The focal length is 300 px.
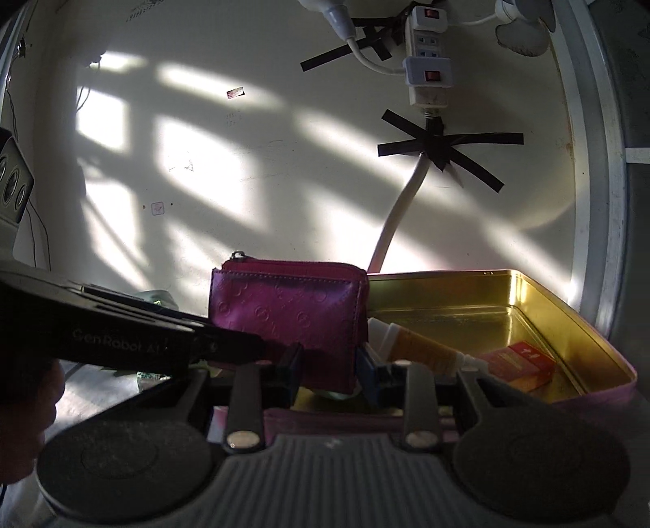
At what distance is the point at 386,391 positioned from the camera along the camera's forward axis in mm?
95

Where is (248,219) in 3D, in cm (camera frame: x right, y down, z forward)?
(-13.8, -9.9, 47.9)

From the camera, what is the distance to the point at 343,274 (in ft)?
0.466

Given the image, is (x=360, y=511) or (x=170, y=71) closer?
(x=360, y=511)

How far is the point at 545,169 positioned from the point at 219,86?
1.829 ft

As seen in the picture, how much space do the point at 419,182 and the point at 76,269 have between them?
33.31 inches

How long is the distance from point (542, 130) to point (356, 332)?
468 mm

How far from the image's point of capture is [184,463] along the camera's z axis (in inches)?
1.77

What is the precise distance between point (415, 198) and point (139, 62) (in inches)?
24.62

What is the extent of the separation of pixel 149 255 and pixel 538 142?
2.431 ft

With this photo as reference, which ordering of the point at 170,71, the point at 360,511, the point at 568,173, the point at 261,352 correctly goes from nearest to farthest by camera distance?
the point at 360,511, the point at 261,352, the point at 568,173, the point at 170,71

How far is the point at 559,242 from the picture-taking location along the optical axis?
15.72 inches

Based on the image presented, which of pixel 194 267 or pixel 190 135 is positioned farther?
pixel 194 267

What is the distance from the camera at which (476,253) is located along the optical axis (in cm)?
43.4

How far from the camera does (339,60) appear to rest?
37.7cm

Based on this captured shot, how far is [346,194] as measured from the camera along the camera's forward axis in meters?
0.441

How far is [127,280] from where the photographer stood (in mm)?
570

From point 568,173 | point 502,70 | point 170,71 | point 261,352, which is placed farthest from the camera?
point 170,71

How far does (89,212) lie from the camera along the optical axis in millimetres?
537

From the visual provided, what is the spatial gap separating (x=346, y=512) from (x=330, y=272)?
11.3cm

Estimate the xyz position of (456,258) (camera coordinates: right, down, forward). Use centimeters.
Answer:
(19.3, -3.3, 44.2)

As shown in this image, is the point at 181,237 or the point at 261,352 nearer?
the point at 261,352

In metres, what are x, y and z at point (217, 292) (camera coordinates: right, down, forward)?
(-0.065, 0.007, 0.163)
